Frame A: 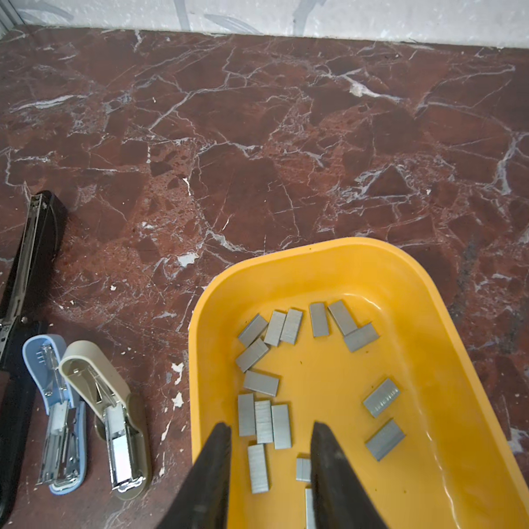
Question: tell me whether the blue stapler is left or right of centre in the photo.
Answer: Left

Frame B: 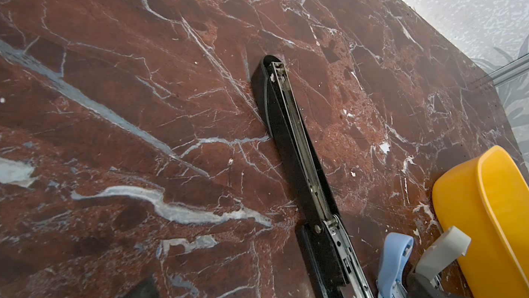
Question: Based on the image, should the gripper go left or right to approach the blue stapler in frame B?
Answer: Right

